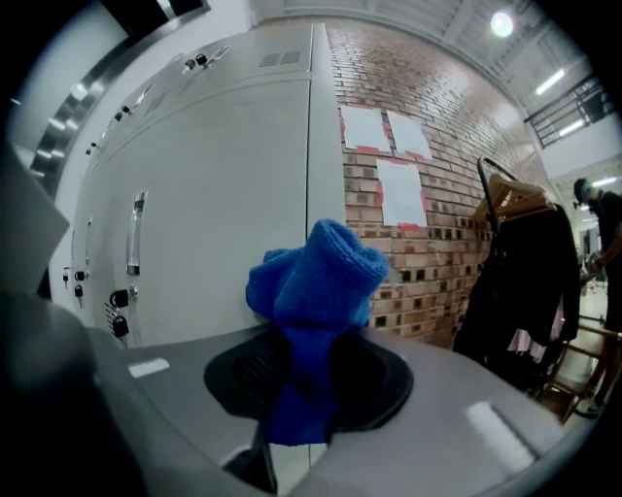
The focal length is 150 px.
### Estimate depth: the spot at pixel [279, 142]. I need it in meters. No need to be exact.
0.12 m

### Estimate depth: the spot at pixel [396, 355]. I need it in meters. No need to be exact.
0.05 m

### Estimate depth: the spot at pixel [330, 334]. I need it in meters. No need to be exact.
0.08 m

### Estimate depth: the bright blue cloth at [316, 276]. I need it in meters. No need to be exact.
0.07 m

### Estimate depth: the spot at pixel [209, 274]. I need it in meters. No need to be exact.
0.11 m

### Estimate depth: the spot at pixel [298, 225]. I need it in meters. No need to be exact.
0.11 m

